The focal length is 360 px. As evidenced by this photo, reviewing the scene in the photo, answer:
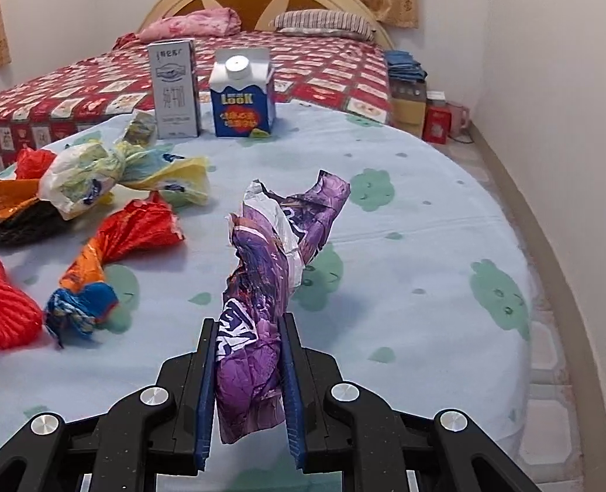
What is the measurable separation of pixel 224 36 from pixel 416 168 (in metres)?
2.083

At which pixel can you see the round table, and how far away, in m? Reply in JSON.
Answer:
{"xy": [424, 227], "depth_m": 0.281}

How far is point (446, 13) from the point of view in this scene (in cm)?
199.0

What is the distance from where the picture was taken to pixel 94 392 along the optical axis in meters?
0.148

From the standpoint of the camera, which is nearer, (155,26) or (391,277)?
(391,277)

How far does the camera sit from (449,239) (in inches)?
10.54

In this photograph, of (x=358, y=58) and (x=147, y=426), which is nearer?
(x=147, y=426)

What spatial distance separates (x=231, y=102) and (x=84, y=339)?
341mm

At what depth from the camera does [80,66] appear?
138.4cm

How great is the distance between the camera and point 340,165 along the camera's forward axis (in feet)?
1.214

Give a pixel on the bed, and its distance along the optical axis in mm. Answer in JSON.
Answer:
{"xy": [108, 99], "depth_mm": 680}

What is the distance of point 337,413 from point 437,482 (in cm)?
2.7

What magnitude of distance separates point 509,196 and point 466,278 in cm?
172.6

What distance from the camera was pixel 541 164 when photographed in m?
1.325

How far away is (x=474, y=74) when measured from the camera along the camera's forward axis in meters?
2.192

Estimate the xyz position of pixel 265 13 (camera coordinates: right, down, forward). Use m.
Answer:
(-0.203, -1.653, 2.189)

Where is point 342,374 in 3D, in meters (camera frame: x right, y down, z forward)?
(0.021, 0.062, 0.169)

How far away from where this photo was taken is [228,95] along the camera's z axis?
41.4cm

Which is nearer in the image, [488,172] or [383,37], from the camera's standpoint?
[488,172]

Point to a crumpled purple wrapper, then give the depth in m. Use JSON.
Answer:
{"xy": [278, 257], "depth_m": 0.138}
